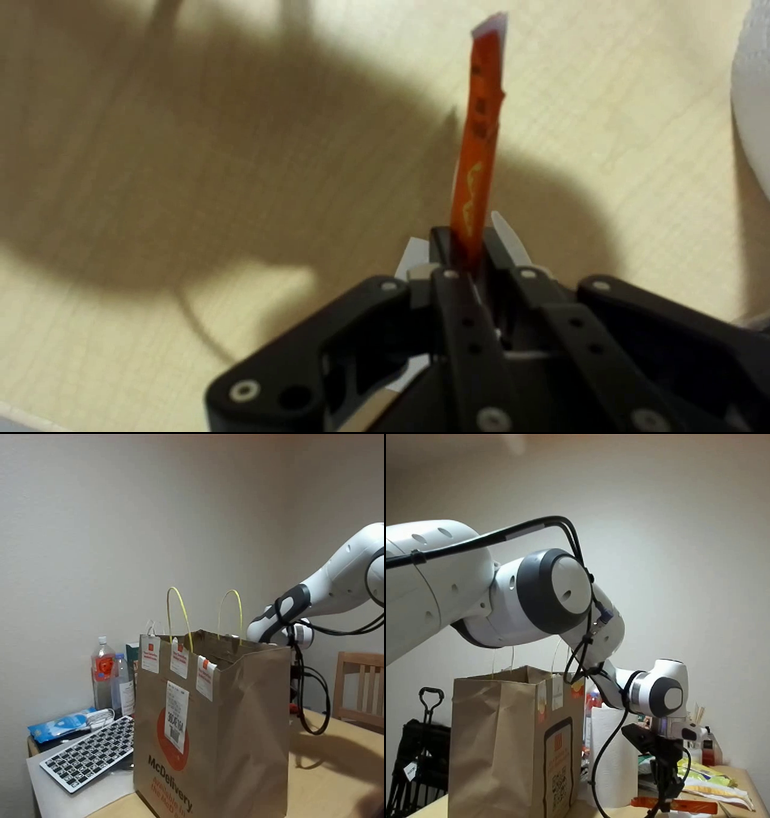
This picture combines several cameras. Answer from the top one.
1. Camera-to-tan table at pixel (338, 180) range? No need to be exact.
238 mm
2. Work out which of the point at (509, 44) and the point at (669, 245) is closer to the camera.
the point at (509, 44)
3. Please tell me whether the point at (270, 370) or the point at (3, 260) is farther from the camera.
the point at (3, 260)
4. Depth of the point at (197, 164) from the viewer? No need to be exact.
233 mm
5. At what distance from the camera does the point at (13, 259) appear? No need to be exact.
247 mm
